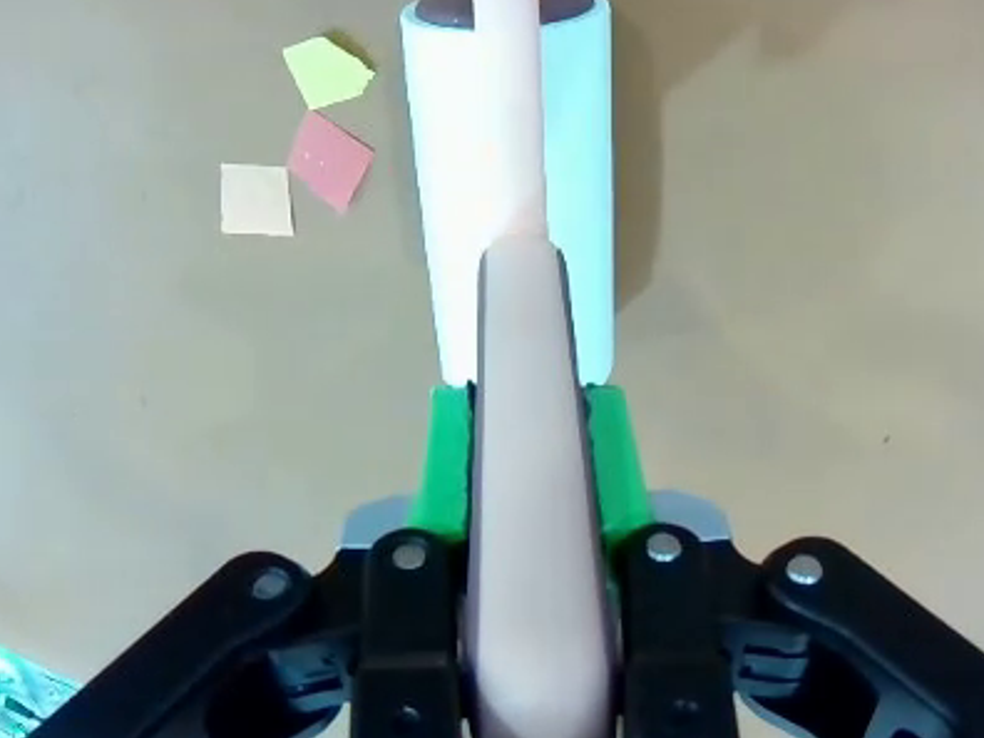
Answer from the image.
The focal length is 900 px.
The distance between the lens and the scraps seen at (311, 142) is 26.8 centimetres.
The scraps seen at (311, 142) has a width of 2.6 centimetres.
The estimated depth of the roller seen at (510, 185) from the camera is 19.1 centimetres.
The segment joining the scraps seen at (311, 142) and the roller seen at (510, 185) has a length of 10.2 centimetres.
